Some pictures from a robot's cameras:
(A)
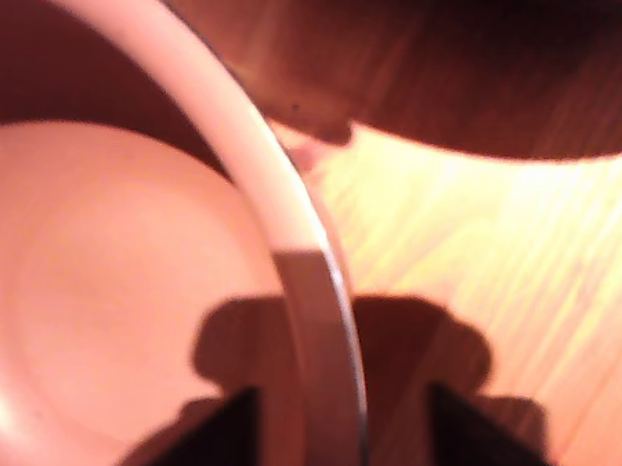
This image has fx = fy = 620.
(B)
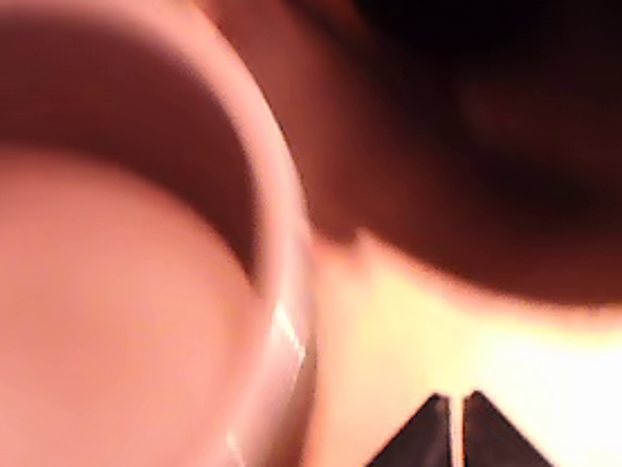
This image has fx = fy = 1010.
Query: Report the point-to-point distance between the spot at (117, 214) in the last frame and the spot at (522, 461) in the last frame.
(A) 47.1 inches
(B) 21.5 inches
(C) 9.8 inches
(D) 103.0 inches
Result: (C) 9.8 inches
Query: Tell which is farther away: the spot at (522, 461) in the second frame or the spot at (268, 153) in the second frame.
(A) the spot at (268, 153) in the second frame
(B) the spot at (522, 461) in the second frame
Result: (A) the spot at (268, 153) in the second frame
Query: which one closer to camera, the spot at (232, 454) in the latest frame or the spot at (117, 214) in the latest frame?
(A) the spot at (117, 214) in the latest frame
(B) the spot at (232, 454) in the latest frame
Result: (B) the spot at (232, 454) in the latest frame
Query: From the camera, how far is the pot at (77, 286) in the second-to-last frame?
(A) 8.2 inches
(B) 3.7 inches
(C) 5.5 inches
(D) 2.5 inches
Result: (A) 8.2 inches
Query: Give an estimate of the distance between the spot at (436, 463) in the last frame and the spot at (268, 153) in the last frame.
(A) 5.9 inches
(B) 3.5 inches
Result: (A) 5.9 inches
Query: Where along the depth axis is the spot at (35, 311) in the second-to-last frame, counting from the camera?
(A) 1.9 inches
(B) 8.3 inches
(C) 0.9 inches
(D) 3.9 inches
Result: (B) 8.3 inches
